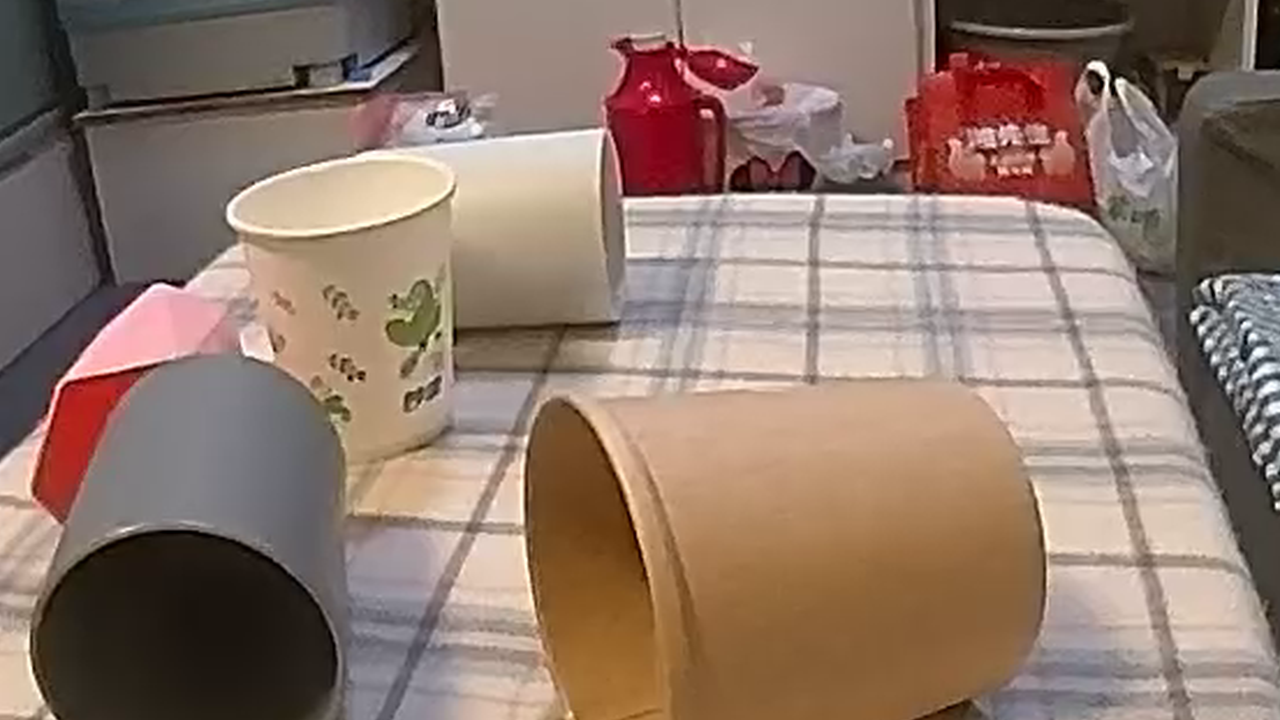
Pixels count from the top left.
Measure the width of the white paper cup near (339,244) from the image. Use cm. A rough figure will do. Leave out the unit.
6
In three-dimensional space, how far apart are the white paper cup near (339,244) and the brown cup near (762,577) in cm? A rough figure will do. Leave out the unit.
20
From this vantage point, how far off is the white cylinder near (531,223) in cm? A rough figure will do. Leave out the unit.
49
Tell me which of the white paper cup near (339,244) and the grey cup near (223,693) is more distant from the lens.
white paper cup
